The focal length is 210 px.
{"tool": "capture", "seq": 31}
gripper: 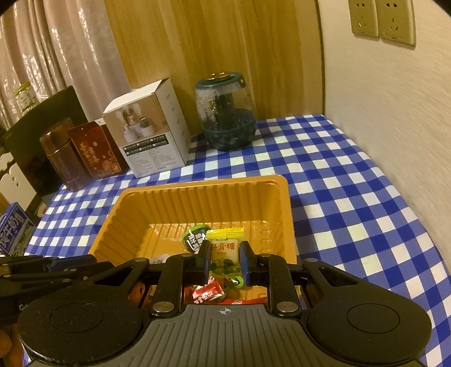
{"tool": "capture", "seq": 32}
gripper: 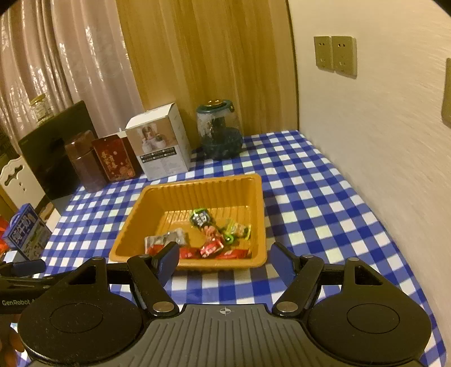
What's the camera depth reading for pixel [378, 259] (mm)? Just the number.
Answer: 285
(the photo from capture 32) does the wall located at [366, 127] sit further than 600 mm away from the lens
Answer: No
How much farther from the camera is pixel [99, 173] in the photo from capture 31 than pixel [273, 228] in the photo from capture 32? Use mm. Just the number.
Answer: 105
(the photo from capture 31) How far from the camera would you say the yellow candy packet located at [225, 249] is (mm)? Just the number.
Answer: 130
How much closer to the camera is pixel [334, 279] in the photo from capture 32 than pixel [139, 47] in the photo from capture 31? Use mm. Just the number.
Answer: 304
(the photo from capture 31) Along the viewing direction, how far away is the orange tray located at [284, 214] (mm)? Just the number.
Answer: 234
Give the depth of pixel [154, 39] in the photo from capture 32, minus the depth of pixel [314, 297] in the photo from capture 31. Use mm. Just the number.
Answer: 401
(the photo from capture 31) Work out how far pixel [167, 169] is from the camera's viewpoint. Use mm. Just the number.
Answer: 467
